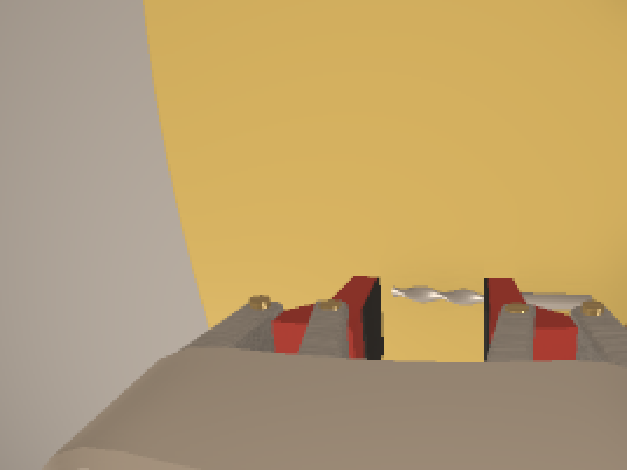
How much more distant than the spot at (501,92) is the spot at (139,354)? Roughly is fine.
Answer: 122 cm
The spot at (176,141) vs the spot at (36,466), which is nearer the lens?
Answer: The spot at (176,141)
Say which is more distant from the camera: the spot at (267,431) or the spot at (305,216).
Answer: The spot at (305,216)
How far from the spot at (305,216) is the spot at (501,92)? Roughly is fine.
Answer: 11 cm
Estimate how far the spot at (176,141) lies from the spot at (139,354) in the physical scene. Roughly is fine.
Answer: 129 cm
